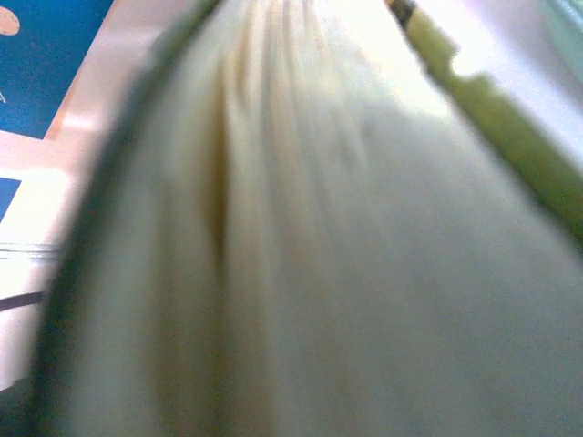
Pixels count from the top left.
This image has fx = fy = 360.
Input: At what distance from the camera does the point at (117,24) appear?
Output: about 44.1 cm
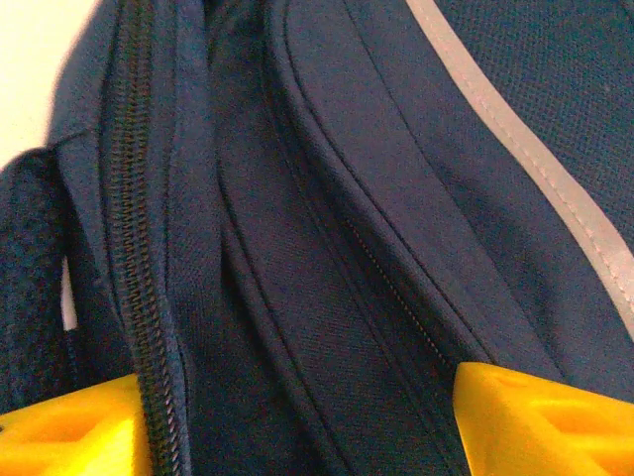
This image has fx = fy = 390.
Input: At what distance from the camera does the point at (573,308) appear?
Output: about 11.7 cm
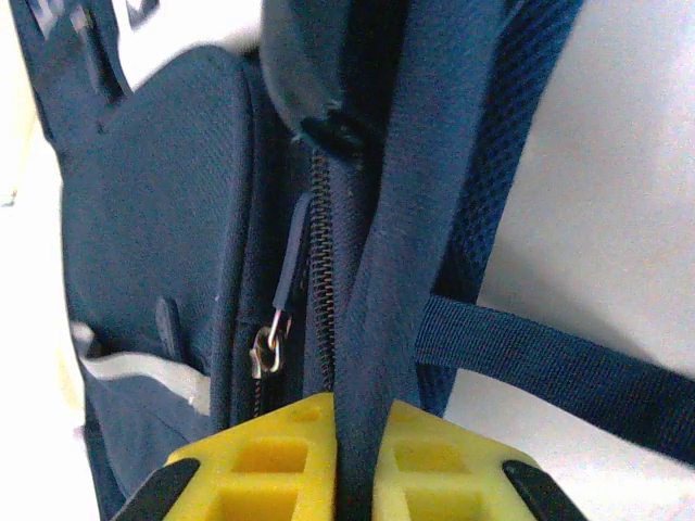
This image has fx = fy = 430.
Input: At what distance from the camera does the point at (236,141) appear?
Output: about 13.4 cm
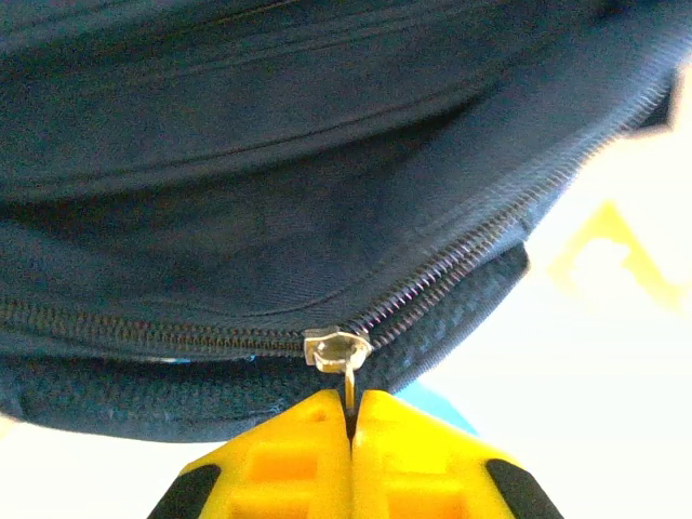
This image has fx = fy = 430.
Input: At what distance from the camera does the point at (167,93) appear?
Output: about 15.8 cm
